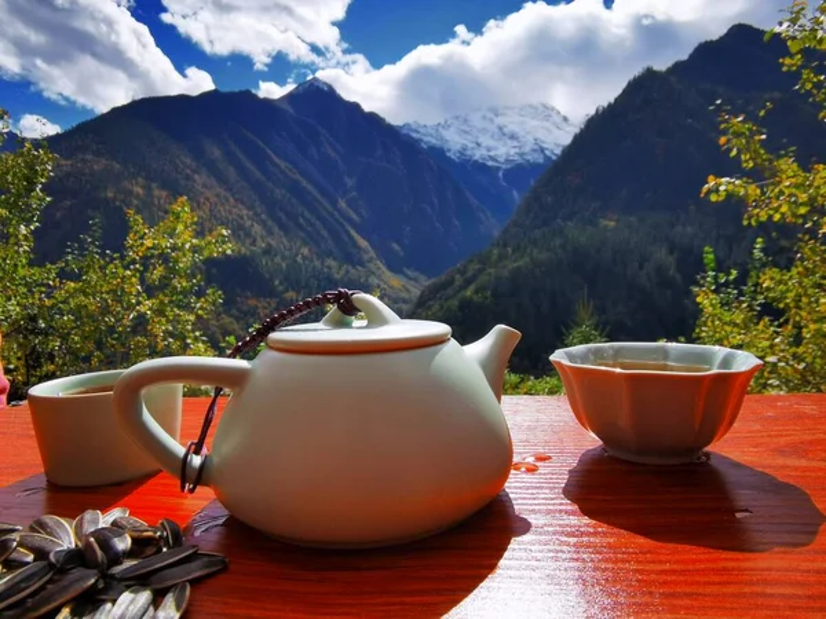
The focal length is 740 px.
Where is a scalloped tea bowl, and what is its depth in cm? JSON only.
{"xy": [655, 395], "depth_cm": 31.2}
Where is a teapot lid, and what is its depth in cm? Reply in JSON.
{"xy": [359, 332], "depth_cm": 26.8}
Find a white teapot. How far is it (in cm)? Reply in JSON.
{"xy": [346, 428], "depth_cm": 24.4}
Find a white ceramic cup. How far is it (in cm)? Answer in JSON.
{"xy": [95, 429], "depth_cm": 31.0}
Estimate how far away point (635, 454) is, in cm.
33.2
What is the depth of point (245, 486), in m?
0.251
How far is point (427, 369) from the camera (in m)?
0.263
